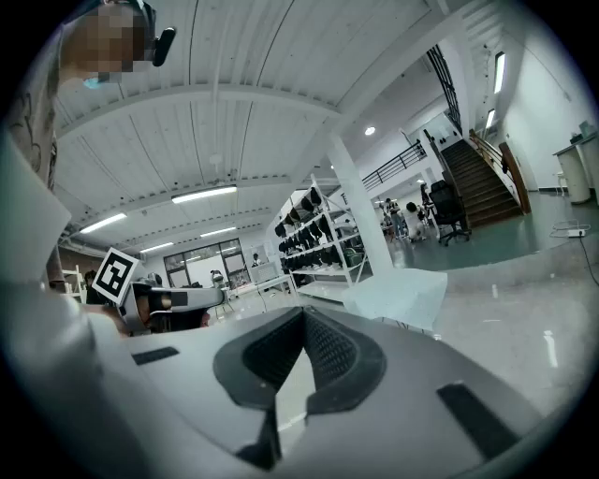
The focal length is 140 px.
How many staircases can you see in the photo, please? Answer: One staircase
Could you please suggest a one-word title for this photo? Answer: Workshop
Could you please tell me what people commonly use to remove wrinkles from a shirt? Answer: A clothes iron
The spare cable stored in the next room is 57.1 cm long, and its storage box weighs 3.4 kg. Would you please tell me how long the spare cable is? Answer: The spare cable is 57.1 cm long.
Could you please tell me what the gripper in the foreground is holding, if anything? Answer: The gripper doesn't appear to be holding anything.
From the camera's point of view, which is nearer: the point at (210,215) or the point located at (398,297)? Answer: point located at (398,297)
